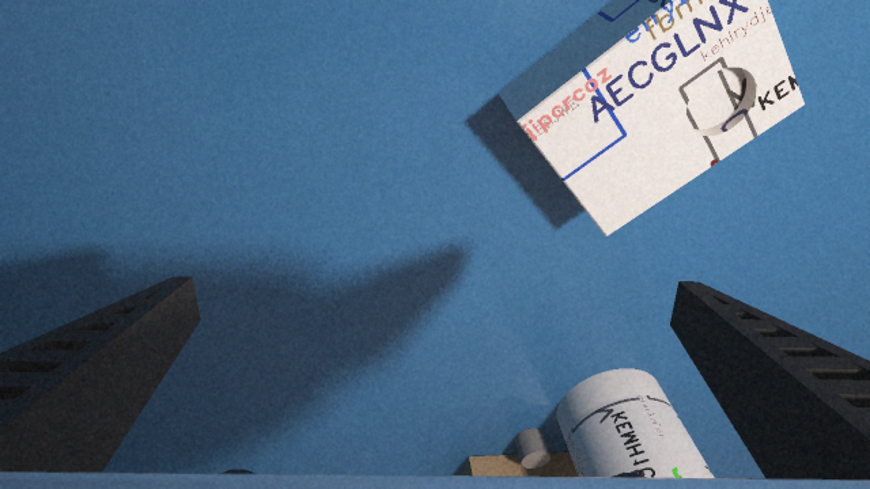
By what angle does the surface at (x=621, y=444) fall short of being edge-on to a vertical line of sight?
0 degrees
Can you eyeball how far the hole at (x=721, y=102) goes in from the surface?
0.2 inches
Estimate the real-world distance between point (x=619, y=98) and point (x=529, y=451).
6.9 inches
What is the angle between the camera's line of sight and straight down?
37 degrees
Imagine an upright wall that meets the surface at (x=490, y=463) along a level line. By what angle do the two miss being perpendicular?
89 degrees
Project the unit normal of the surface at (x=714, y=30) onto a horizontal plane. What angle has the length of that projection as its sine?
0 degrees
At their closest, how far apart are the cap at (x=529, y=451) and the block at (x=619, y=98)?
5.1 inches
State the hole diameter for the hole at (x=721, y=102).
0.8 inches
